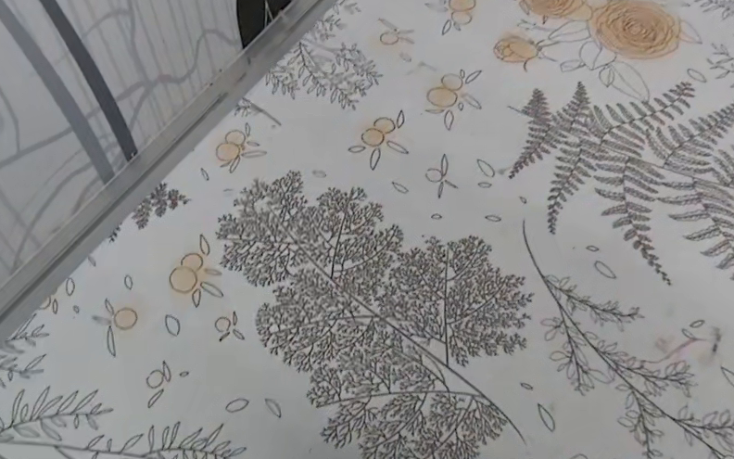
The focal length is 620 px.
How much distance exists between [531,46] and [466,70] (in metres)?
0.03

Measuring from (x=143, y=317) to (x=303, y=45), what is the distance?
146 mm

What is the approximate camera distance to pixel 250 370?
0.21 m

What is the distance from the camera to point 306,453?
194 millimetres

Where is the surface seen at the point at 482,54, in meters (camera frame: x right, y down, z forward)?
(0.052, -0.073, 0.298)

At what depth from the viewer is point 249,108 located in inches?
11.03

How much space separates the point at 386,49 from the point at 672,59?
127 mm

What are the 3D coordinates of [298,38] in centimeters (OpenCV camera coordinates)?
(-3.3, -8.3, 30.6)

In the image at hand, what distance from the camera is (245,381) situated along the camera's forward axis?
0.21m

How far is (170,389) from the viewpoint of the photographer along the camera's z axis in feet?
0.68

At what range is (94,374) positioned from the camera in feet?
0.69

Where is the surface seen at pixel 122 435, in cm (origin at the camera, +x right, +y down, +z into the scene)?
(-8.1, 6.4, 19.7)

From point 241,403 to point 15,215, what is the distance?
15.6 centimetres

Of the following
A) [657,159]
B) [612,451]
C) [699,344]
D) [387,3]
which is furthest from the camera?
[387,3]

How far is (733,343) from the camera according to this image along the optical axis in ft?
0.71

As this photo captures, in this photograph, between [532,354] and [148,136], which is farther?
[148,136]

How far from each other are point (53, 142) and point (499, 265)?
0.21 metres

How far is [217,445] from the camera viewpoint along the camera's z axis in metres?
0.20

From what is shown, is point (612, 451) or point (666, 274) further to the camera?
point (666, 274)

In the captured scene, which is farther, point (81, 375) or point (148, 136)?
point (148, 136)

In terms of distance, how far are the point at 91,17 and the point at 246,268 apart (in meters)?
0.14

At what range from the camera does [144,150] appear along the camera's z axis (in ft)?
1.07

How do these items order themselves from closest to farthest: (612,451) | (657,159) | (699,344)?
(612,451) → (699,344) → (657,159)
